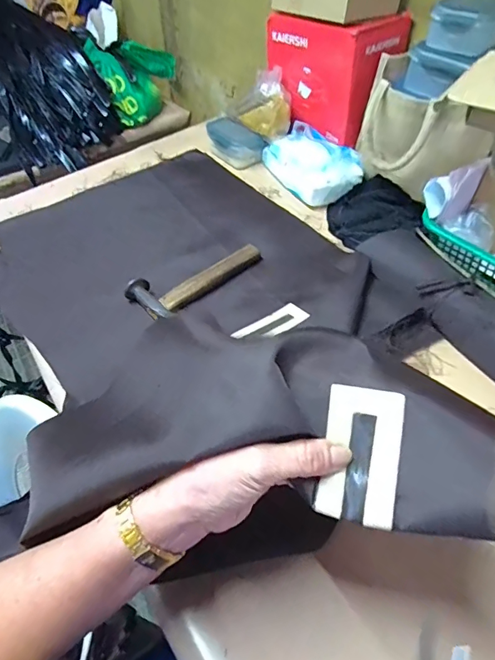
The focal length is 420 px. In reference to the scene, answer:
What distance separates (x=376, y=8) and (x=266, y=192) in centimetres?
34.2

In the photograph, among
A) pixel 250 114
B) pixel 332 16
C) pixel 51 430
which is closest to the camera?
pixel 51 430

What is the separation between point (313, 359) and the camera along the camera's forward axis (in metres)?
0.275

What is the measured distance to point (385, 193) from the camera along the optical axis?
766mm

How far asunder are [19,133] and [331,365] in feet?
3.867

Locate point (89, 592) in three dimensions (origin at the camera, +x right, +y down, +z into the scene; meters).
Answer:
(-0.102, 0.170, 0.266)

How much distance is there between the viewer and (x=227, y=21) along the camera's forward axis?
1180 mm

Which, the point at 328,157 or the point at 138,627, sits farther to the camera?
the point at 328,157

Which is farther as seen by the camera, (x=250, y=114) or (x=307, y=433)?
(x=250, y=114)

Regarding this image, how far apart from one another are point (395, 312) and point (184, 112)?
93.3 cm

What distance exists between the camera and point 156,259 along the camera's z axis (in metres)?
0.666

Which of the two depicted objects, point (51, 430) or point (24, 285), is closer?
point (51, 430)

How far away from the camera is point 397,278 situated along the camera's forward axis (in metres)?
0.633

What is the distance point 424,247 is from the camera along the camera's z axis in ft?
2.127

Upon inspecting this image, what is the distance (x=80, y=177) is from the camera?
36.15 inches

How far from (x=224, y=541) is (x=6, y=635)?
19.5 centimetres

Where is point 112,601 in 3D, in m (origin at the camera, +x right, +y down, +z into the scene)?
(-0.090, 0.180, 0.274)

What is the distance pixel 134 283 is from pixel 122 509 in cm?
40.2

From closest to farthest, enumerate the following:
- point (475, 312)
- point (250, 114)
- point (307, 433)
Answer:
point (307, 433) → point (475, 312) → point (250, 114)

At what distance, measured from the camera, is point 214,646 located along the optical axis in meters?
0.363

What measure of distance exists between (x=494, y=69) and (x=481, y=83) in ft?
0.063

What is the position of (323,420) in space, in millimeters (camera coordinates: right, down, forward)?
(46, 57, 270)

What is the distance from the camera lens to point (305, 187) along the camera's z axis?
765mm
